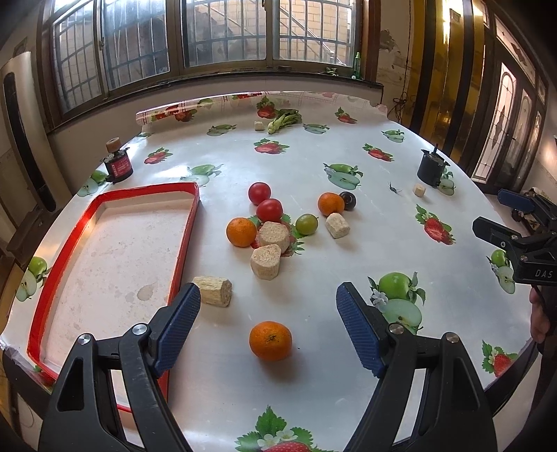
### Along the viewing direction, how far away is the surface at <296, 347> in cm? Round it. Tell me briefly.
Measured from the camera, the surface at <296, 347> is 17cm away.

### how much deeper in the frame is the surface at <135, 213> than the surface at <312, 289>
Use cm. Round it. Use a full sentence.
Seen from the camera, the surface at <135, 213> lies further off than the surface at <312, 289> by about 8cm.

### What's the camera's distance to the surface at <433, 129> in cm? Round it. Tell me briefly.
The scene depth at the surface at <433, 129> is 98cm.

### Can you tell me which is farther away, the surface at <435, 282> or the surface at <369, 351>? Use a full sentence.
Between the surface at <435, 282> and the surface at <369, 351>, the greater distance from the camera belongs to the surface at <435, 282>.

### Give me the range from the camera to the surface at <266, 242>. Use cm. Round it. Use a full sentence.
From the viewpoint of this photo, the surface at <266, 242> is 22cm away.

